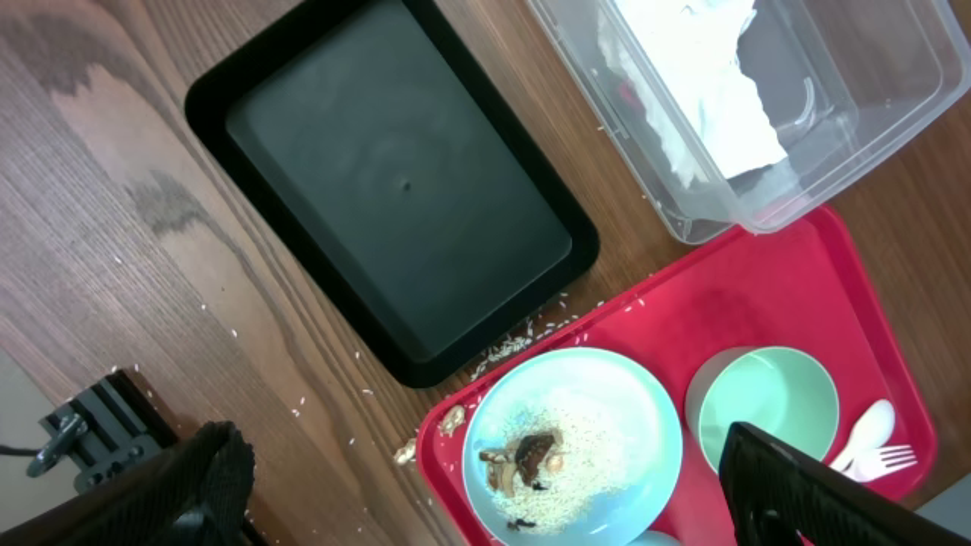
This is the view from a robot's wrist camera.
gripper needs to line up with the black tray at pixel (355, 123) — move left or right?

left

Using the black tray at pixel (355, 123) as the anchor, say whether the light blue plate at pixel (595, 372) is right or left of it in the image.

right

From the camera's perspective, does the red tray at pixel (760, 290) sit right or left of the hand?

right

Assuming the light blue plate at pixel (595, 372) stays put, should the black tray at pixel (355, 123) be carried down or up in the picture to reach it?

down

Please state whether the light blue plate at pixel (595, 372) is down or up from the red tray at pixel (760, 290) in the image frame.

down

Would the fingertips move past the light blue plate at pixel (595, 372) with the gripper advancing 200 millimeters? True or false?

false

